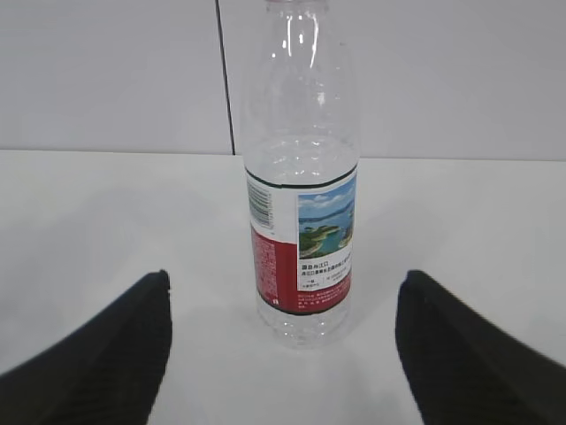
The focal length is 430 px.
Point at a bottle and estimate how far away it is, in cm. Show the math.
Location: (299, 137)
Endpoints: (247, 173), (355, 173)
Apparent size = 355 - 247 = 108 px
True size ≈ 5.7 cm
Depth = focal length * true size / apparent size = 430 * 5.7 / 108 = 22.7 cm
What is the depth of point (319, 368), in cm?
27.0
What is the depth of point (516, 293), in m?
0.317
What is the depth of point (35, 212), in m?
0.430
